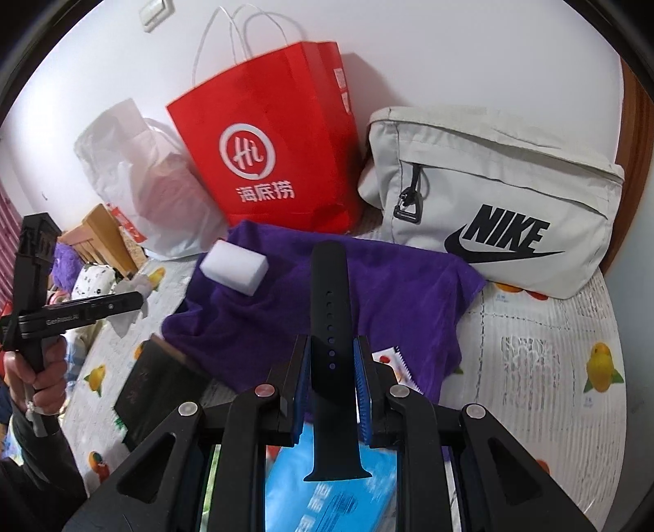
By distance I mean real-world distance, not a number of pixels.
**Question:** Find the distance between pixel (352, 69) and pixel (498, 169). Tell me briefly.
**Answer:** About 24.2 cm.

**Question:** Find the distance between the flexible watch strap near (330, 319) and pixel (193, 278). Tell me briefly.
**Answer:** About 28.7 cm.

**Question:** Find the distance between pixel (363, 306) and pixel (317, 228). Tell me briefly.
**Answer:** About 14.2 cm.

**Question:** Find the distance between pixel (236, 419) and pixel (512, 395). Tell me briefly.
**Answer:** About 24.3 cm.

